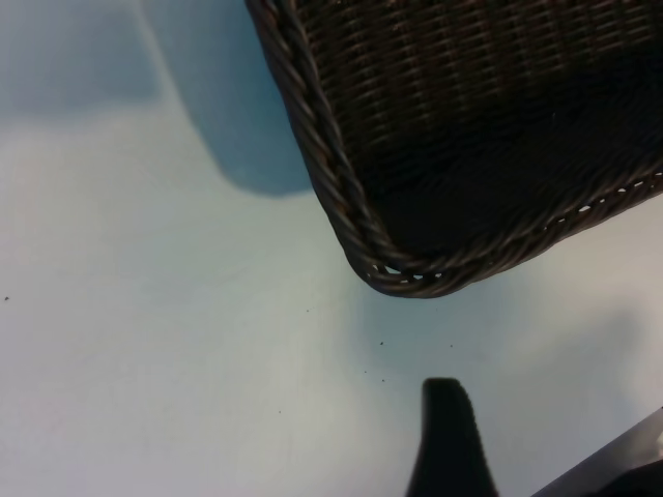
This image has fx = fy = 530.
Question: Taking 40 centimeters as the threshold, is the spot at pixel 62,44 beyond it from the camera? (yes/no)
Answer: no

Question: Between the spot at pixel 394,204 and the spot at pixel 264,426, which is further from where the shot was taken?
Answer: the spot at pixel 264,426

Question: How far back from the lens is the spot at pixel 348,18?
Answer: roughly 32.2 centimeters

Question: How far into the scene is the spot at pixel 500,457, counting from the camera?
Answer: roughly 47.6 centimeters

